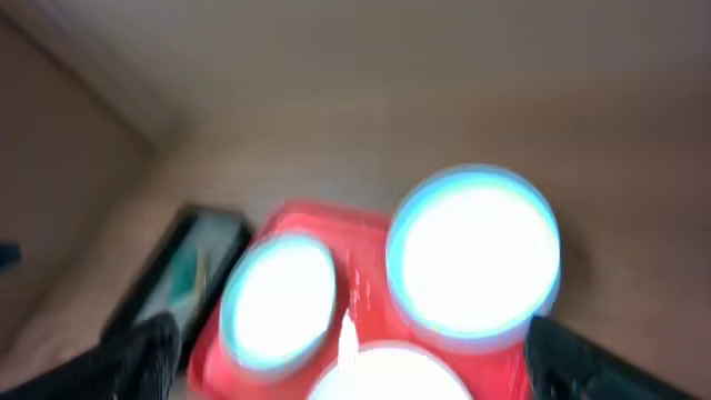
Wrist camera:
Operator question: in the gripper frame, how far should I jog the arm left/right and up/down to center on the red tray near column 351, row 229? 4 mm to the left; 186 mm down
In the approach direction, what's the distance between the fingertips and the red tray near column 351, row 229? 384 mm
